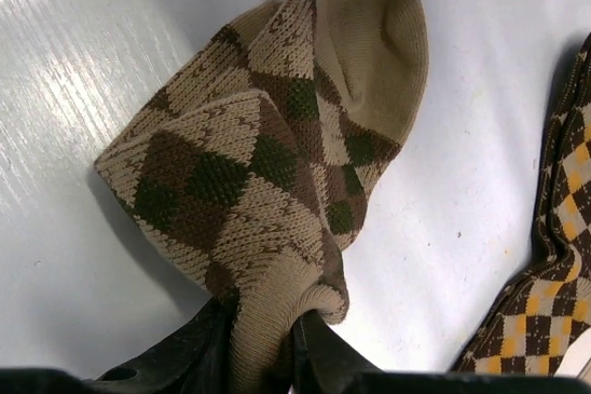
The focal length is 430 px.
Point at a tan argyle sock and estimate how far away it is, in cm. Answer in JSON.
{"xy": [246, 171], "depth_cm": 10.7}
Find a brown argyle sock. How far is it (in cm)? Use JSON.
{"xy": [561, 296], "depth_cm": 25.0}
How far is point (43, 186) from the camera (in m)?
0.13
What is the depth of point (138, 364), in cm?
8.2
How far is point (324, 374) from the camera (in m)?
0.08
